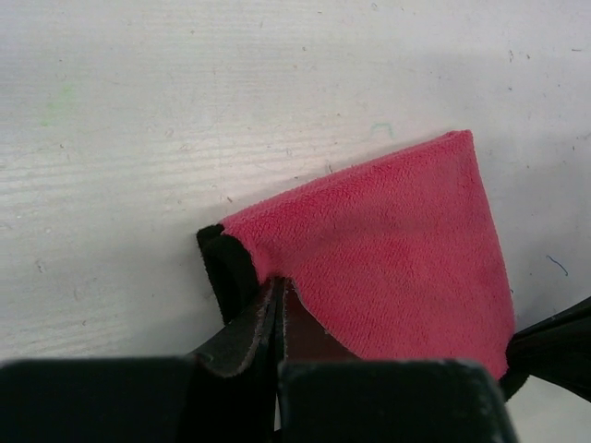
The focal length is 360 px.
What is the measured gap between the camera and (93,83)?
13.5 cm

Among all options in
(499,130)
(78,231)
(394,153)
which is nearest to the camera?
(78,231)

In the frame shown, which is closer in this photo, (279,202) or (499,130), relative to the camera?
(279,202)

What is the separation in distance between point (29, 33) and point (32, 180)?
5.3cm

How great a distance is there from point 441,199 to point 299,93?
0.293 ft

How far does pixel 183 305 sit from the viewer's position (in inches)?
5.72

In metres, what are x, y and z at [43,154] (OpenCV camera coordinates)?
(-0.093, -0.025, 0.129)

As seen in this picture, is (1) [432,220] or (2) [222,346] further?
(1) [432,220]

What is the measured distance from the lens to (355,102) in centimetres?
17.6

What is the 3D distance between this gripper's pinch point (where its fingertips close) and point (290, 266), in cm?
0.8

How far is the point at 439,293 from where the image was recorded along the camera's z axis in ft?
0.599

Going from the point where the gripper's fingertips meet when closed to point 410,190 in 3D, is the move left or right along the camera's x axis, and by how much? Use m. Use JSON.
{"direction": "right", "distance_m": 0.061}

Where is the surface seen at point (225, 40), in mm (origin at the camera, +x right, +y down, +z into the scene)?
(-33, -79, 154)

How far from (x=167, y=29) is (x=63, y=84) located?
46mm

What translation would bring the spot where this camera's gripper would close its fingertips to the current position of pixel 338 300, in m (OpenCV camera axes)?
(0.025, 0.009, 0.012)

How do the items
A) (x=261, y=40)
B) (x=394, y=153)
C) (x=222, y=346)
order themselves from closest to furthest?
(x=222, y=346) < (x=261, y=40) < (x=394, y=153)

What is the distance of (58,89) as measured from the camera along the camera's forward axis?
0.131 meters

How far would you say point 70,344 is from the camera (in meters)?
0.131

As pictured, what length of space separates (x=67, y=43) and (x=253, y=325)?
0.412 ft

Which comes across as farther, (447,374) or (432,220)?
(432,220)

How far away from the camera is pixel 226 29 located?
0.505 ft

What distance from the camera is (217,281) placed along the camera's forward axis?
140mm

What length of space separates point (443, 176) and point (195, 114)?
124mm

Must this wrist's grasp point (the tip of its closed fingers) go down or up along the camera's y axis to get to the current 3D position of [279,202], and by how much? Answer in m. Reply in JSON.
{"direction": "up", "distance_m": 0.033}

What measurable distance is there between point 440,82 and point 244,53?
109mm

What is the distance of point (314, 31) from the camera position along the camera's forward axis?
169mm

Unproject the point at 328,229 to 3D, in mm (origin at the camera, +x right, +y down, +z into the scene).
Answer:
(11, 2, 154)
